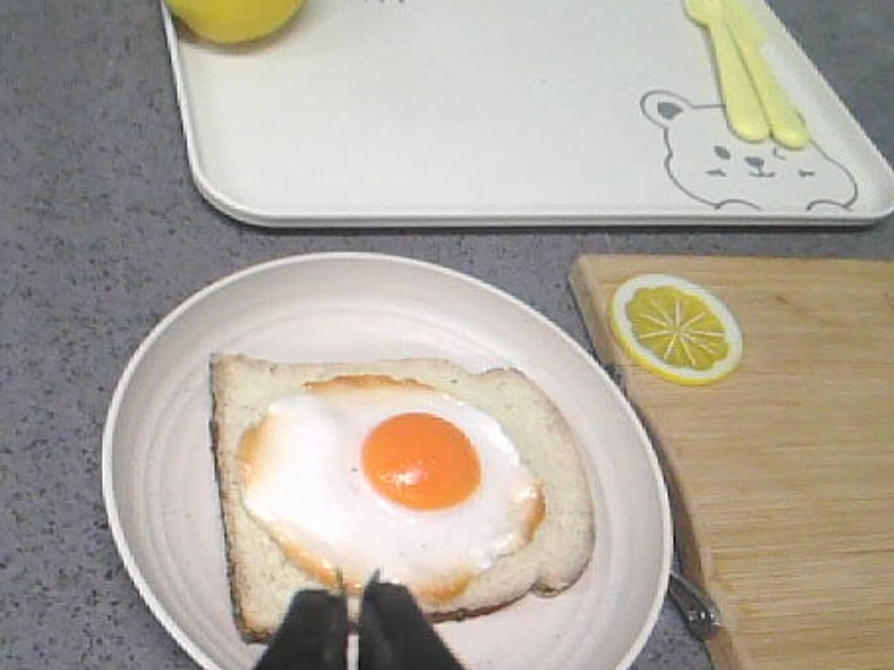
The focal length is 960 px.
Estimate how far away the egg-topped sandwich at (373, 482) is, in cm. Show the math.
Physical span ≈ 13.5 cm
Opposite edges: (221, 499), (581, 459)
Apparent span = √((581 - 221)² + (499 - 459)²) = 362 px
Depth = focal length × physical span / apparent span = 960 × 13.5 / 362 = 35.8 cm
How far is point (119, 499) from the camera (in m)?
0.304
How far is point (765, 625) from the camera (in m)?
0.340
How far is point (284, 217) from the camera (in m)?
0.414
